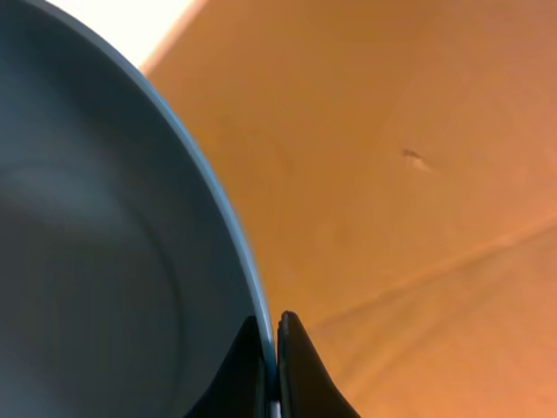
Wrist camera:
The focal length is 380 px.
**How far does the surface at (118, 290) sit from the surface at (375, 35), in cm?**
33.9 centimeters

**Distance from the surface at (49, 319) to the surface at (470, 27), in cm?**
37.1 centimeters

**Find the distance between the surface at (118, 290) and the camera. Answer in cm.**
12.3 centimeters

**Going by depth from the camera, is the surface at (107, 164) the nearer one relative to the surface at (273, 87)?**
yes

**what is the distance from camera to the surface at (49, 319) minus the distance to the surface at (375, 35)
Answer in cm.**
-23.6 centimeters

